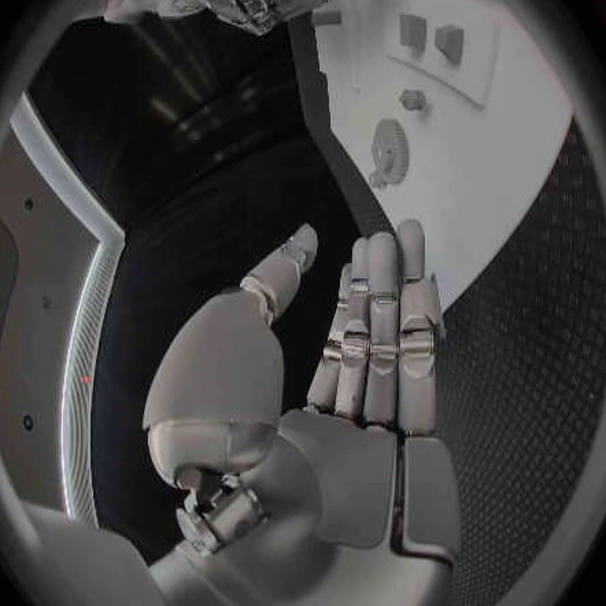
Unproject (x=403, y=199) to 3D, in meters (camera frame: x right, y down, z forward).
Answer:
(0.119, -0.098, 0.191)

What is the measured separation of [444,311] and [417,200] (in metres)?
0.10

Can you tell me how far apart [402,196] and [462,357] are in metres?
0.16

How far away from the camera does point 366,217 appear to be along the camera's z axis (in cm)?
31.7

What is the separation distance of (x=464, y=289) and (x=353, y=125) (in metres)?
0.25

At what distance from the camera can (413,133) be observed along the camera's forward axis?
13.5cm

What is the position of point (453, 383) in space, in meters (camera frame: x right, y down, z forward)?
(0.171, 0.073, 0.166)

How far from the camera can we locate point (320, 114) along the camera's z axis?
0.37 meters

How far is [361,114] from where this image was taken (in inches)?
8.26

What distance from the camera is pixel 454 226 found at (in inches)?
4.99

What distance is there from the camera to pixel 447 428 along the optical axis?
0.18m

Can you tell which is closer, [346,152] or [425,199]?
[425,199]

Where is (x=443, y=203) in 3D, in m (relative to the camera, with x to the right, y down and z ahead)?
(0.126, -0.071, 0.132)

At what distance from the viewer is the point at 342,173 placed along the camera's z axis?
0.37m

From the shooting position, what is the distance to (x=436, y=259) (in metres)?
0.16

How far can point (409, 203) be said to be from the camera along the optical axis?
7.22 inches

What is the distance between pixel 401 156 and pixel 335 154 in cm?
26.3

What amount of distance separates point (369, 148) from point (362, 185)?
2.63 inches

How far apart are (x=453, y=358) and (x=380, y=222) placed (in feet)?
0.62
